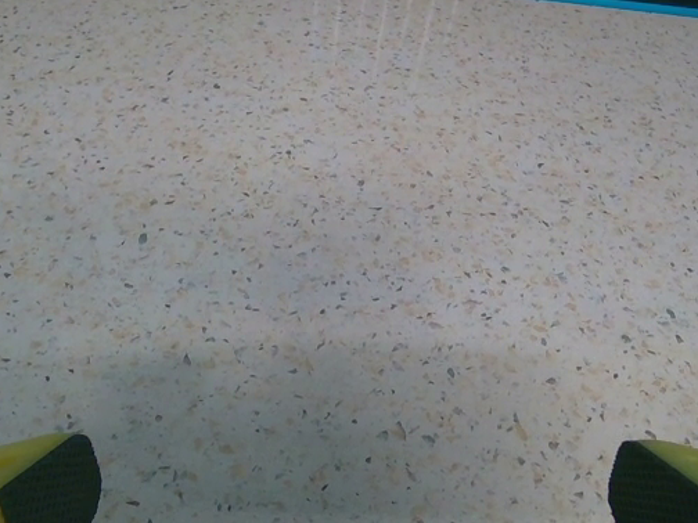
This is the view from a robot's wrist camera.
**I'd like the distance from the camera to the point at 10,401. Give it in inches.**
6.5 inches

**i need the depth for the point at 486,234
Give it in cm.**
23.2 centimeters

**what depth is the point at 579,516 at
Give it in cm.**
16.1 centimeters

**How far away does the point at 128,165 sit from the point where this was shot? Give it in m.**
0.235 meters

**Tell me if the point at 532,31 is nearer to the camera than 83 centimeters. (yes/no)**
yes

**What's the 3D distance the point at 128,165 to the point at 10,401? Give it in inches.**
4.4 inches

